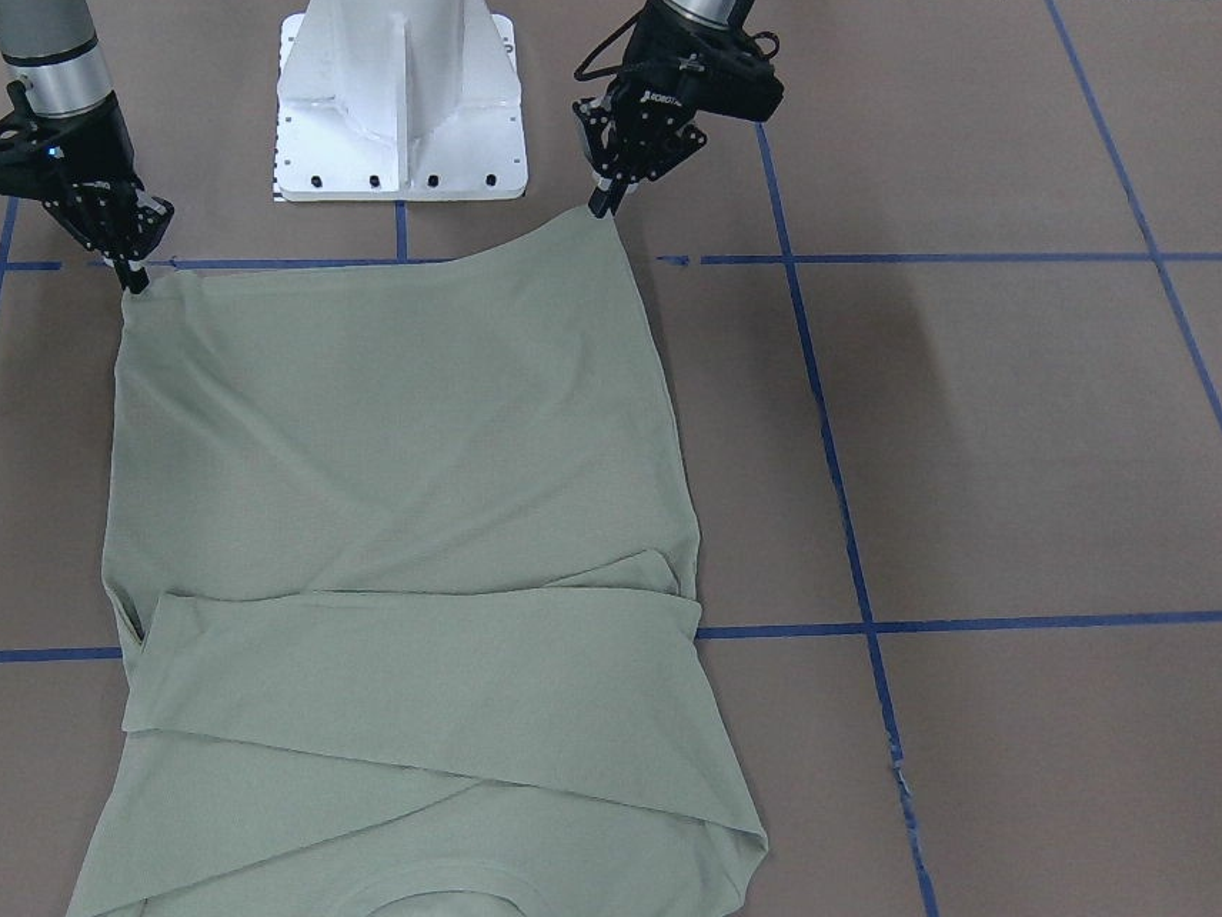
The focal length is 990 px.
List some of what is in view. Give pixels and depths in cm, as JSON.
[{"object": "olive green long-sleeve shirt", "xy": [414, 719], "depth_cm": 80.0}]
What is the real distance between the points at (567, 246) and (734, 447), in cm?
24.5
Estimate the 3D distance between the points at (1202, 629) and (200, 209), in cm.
102.6
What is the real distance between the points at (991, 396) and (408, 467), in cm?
57.6
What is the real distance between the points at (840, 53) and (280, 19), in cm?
64.9
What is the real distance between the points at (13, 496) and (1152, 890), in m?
1.001
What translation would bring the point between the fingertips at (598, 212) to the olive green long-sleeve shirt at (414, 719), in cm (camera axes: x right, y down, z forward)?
-16.0, 43.8, -8.7
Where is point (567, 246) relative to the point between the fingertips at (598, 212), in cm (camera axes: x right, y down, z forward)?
-2.6, 2.4, 2.7
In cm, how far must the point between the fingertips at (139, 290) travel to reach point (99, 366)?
8.5
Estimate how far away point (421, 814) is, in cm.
77.3
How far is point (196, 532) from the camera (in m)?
0.870
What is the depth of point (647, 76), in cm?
77.1
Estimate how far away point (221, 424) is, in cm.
91.0
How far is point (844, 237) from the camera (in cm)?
103.7
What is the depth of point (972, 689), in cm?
84.4
